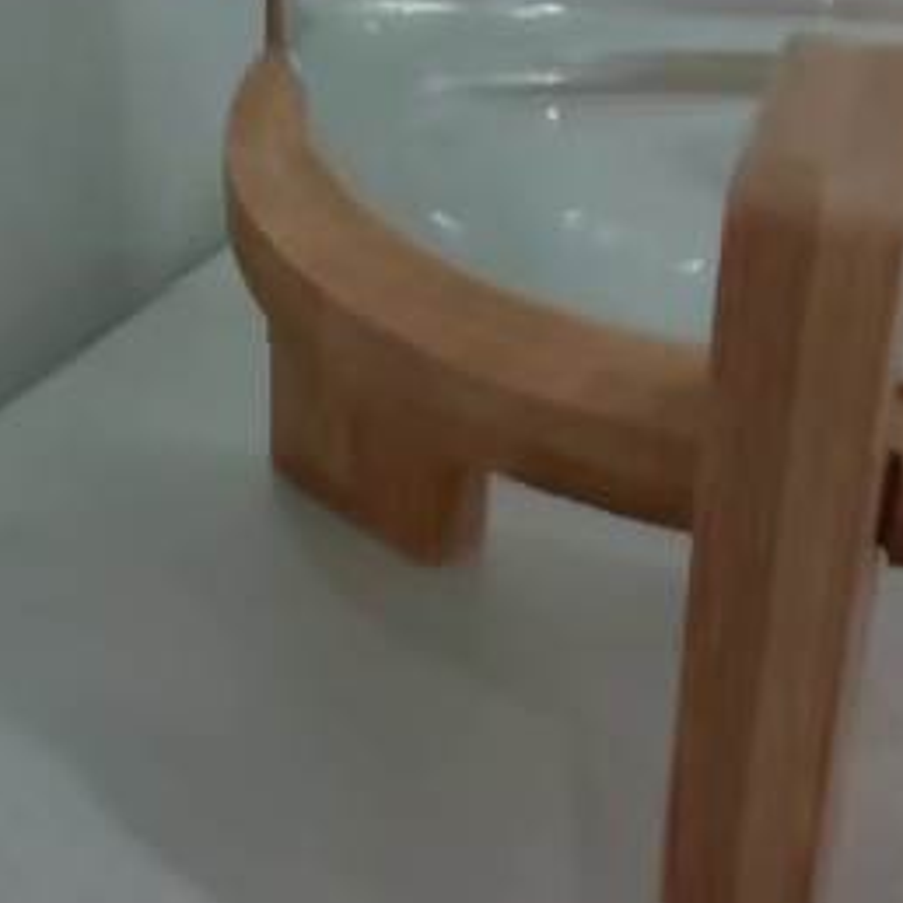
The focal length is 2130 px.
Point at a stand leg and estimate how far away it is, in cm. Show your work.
Location: (834, 180)
Edges: (686, 629), (860, 655)
Apparent span = √((860 - 686)² + (655 - 629)²) = 176 px
True span ≈ 1.5 cm
Distance = focal length × true span / apparent span = 2130 × 1.5 / 176 = 18.2 cm
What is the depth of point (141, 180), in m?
0.42
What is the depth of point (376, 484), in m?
0.36
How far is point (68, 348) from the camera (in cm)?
42.5
